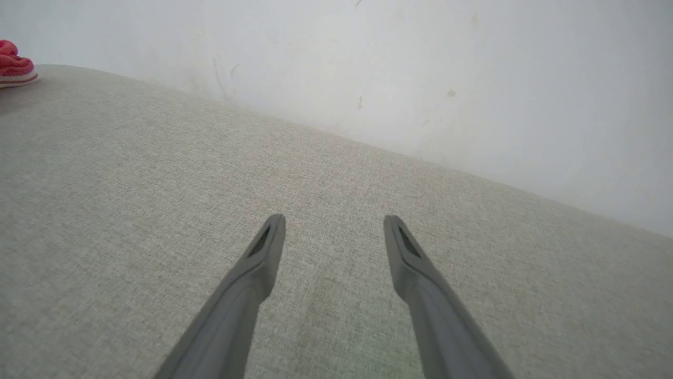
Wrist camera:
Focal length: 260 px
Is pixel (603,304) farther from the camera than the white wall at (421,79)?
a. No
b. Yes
a
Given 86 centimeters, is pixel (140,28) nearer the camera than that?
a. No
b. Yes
b
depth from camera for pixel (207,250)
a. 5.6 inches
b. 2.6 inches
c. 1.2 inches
a
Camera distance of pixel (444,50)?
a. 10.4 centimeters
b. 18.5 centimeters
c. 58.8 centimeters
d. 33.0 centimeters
d
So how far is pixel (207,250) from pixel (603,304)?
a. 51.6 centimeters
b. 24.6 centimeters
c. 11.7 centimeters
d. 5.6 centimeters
b
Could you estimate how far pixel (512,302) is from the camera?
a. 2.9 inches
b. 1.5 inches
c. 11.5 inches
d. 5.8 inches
d
